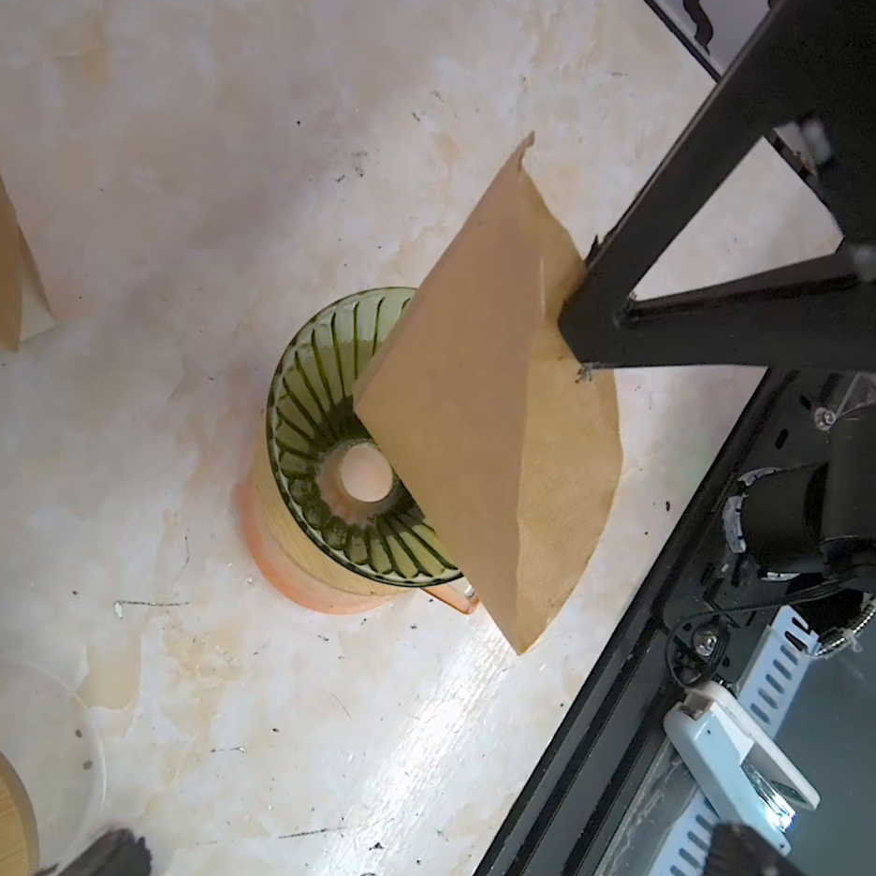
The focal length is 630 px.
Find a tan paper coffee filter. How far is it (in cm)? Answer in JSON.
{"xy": [483, 414], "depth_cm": 16.3}
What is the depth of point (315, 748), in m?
0.34
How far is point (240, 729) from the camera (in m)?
0.33
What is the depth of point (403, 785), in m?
0.35
